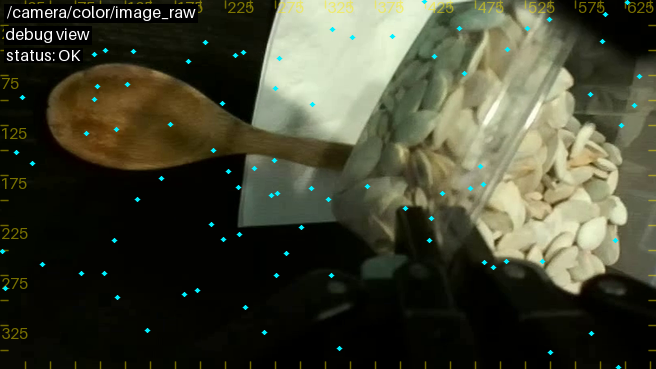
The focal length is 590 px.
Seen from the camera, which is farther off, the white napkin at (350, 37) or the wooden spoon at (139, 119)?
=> The white napkin
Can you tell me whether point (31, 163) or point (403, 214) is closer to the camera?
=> Point (403, 214)
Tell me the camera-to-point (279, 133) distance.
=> 326 mm
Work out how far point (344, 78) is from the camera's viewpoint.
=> 343 mm
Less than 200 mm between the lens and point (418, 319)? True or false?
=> True
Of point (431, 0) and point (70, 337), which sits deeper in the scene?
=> Point (431, 0)
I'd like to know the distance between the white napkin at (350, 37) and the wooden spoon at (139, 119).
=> 129 mm
